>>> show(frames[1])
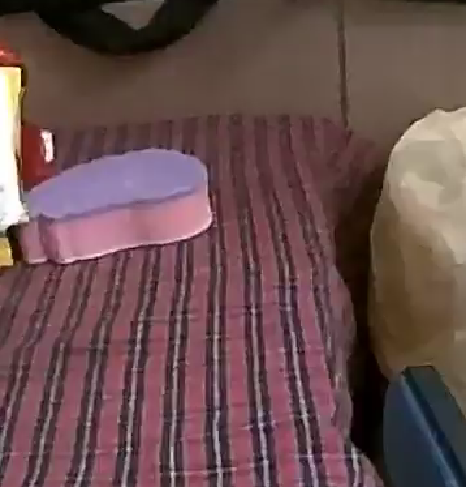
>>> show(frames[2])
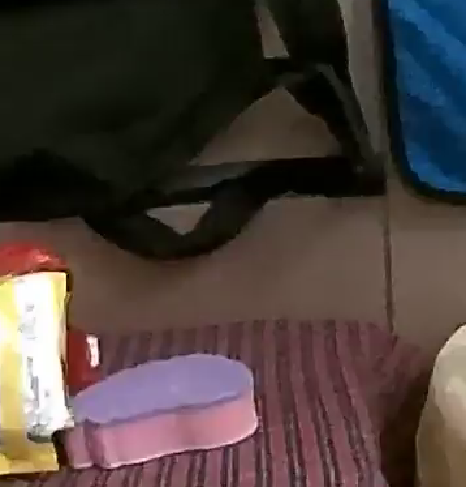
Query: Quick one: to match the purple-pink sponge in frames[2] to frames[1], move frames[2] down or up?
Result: up
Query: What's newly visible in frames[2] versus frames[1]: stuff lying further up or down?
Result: up
